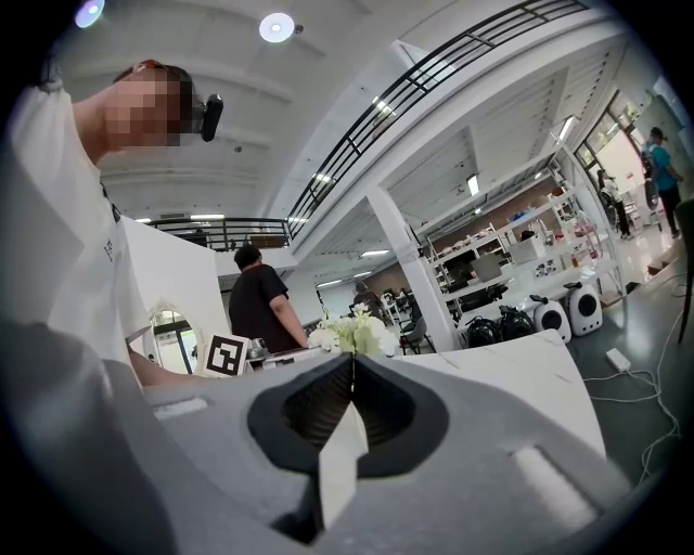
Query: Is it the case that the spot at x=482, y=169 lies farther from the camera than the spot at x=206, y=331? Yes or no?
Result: Yes.
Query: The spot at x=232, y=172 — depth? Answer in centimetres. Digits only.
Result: 389
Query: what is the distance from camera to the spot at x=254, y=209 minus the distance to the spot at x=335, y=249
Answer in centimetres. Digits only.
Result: 141
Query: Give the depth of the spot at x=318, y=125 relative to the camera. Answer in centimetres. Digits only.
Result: 273
